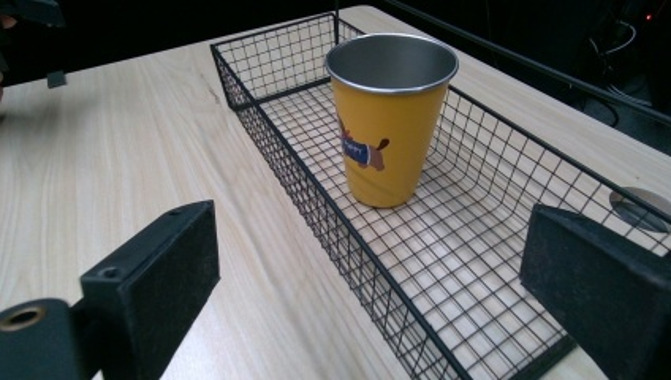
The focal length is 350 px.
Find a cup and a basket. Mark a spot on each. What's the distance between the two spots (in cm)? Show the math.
Cup: pixel (393, 68), depth ≈ 26.7 cm
Basket: pixel (424, 255), depth ≈ 25.2 cm
Offset in the image plane ≈ 14.4 cm
Depth offset = 26.7 - 25.2 = 1.5 cm
Straight-line distance = √(offset in the image plane² + depth offset²) = √(14.4² + 1.5²) = 14.5 cm
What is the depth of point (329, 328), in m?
0.22
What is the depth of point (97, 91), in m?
0.45
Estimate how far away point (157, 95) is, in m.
0.43
